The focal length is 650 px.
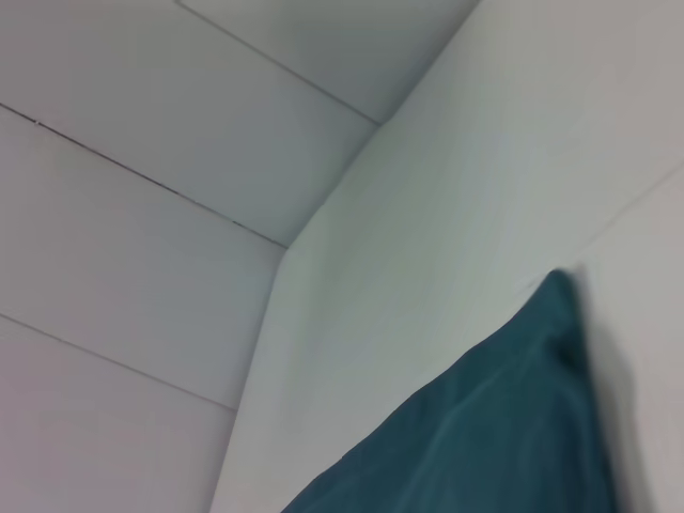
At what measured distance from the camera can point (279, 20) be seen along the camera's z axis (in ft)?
3.236

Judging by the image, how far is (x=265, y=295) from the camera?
1.243 m

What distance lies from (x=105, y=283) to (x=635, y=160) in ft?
2.941

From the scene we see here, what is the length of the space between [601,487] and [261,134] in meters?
0.922

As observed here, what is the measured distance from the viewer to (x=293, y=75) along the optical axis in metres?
1.052

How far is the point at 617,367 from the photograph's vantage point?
13.90 inches

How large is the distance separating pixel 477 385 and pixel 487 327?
0.047 m

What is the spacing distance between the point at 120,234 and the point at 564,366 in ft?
3.075

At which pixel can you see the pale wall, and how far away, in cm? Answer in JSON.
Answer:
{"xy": [161, 160], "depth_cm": 119.9}

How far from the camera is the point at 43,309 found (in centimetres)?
101.5

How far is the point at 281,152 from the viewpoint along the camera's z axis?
1.161 metres

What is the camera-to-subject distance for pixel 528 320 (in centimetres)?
44.2

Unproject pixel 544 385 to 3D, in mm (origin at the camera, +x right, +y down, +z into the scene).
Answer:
(118, 76, 391)

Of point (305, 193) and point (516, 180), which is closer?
point (516, 180)

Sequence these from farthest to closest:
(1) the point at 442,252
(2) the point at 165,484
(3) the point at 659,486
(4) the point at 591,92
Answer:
(2) the point at 165,484
(1) the point at 442,252
(4) the point at 591,92
(3) the point at 659,486

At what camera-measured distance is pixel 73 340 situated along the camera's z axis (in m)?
1.013

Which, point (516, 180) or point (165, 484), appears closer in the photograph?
point (516, 180)

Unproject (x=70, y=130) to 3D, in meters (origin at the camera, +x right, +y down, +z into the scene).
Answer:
(-0.497, -0.230, 1.168)
